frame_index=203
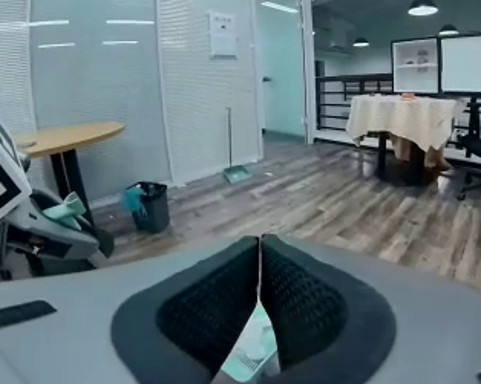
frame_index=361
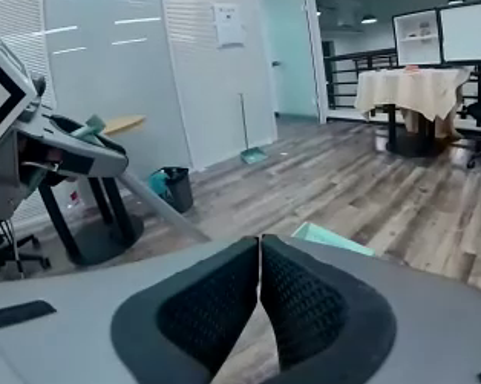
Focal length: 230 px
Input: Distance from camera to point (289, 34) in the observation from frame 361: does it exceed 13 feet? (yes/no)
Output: no
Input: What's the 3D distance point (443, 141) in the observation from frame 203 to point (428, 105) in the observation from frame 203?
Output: 0.9 feet
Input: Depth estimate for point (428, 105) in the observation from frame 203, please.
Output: 4.0 feet
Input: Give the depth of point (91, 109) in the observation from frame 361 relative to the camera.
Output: 5.8 feet
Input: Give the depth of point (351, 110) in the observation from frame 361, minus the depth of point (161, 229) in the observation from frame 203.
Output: 4.9 feet
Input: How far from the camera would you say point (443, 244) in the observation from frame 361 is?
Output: 3.0 feet
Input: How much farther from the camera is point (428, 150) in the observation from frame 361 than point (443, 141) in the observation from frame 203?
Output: 1.5 feet
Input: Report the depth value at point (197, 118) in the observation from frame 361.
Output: 7.4 feet
